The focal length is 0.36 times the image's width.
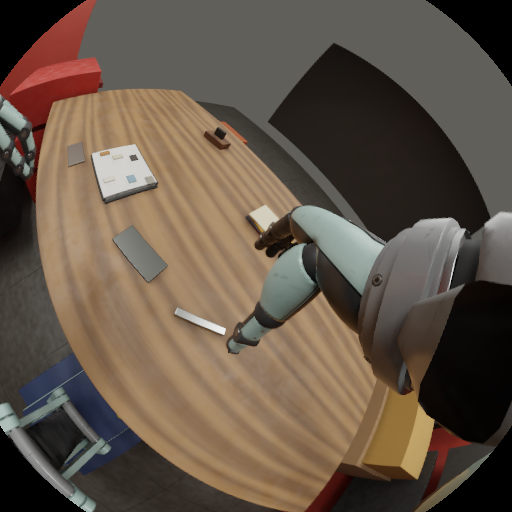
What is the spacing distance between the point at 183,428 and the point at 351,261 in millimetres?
322

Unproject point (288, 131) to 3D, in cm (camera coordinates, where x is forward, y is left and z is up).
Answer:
(379.1, -79.8, 305.8)

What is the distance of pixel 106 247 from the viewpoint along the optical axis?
0.824 ft

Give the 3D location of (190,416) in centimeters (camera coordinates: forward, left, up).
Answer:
(19.7, 10.1, -24.8)

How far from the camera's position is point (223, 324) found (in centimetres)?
30.8

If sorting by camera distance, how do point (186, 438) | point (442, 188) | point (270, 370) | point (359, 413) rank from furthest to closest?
1. point (442, 188)
2. point (359, 413)
3. point (270, 370)
4. point (186, 438)

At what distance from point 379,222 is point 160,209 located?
431.2 centimetres

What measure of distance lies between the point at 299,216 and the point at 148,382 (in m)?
0.294

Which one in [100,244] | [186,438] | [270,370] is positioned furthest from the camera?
[270,370]

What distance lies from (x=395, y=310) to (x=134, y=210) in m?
0.408

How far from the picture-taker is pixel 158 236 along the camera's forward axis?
0.319 meters

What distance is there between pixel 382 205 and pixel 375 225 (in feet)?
1.616

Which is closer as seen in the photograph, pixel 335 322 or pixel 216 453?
pixel 216 453

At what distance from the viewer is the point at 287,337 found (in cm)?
36.2

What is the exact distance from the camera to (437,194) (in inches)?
90.66

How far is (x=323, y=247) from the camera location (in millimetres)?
79

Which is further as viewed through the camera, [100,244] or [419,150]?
[419,150]

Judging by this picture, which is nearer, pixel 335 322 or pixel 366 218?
pixel 335 322

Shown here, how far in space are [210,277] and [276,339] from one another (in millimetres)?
180

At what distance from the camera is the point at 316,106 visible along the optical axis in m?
3.080

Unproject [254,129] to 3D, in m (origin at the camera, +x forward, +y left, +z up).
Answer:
(3.112, 0.030, 2.533)

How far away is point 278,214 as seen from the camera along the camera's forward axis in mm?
553

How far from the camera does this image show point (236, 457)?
0.592 ft
